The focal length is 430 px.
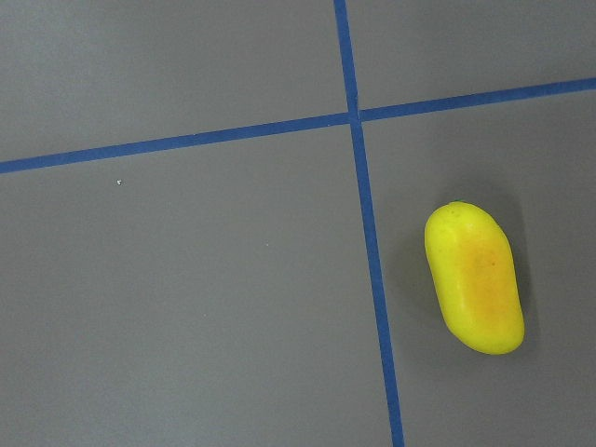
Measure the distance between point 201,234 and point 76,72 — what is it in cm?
18.1

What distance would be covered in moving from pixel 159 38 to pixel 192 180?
0.127 m

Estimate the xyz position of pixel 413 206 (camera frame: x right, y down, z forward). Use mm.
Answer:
(99, -16, 373)

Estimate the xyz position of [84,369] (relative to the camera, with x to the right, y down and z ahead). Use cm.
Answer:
(-19.2, 12.9, 38.7)

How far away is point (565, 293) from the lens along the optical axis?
0.369 m

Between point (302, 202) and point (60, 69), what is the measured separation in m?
0.245

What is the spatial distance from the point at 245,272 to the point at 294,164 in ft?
0.341

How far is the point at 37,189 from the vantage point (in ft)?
1.265

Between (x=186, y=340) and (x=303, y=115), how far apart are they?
0.222 metres

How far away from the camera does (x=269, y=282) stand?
37.9 centimetres

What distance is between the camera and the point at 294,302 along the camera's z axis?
0.378m

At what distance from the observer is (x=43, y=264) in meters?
0.387

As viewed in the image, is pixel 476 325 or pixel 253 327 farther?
pixel 253 327

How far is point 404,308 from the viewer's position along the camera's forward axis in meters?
0.375

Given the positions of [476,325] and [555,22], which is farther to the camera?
[555,22]

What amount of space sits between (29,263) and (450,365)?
38.4 centimetres

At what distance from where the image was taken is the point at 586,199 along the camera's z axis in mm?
366

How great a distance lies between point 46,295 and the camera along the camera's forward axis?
0.387 m

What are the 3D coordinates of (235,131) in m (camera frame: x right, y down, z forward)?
(-0.055, -0.082, 0.377)

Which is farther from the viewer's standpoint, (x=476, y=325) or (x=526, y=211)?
(x=526, y=211)

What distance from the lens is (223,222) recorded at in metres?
0.379
